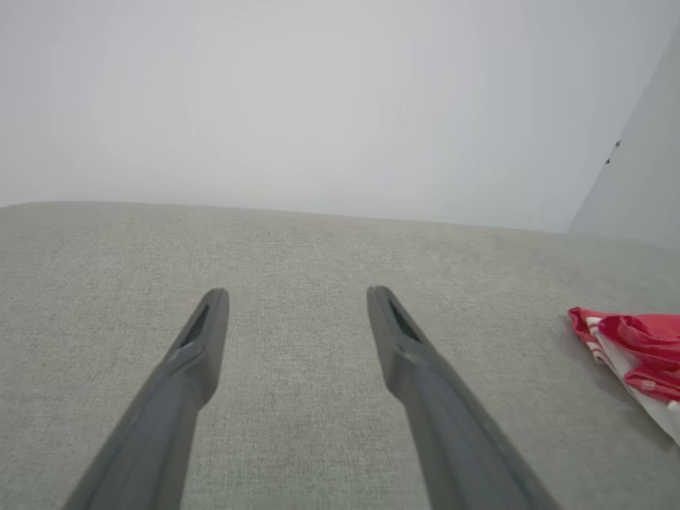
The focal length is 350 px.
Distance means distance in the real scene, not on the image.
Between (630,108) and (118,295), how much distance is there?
883 mm

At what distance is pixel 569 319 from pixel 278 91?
1.552 feet

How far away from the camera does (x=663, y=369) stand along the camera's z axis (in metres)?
0.25

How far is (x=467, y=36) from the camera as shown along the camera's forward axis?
550 mm

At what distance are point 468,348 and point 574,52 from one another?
1.951 ft

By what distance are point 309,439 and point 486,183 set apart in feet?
2.06

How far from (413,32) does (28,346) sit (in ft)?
1.98

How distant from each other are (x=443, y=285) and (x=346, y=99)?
0.36 m

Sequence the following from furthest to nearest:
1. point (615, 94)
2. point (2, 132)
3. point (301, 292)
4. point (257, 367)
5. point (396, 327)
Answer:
point (615, 94) > point (2, 132) > point (301, 292) > point (257, 367) > point (396, 327)

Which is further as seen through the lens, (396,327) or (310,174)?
(310,174)

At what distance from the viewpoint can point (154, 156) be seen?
0.53 metres

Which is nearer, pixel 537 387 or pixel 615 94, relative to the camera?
pixel 537 387

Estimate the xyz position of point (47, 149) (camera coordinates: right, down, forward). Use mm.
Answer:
(-457, -165, 487)

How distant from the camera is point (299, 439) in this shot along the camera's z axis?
0.661ft

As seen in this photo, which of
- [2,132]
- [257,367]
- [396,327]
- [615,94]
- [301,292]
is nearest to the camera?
[396,327]

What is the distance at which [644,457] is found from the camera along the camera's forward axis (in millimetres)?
237

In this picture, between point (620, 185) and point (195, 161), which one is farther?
point (620, 185)

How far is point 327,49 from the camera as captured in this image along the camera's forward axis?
20.15 inches

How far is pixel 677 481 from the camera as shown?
0.23m

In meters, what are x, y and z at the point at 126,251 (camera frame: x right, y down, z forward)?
(-0.210, -0.003, 0.324)

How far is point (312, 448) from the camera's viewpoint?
0.20 m

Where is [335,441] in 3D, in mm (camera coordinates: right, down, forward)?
(-3, 108, 205)

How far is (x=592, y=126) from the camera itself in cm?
68.3
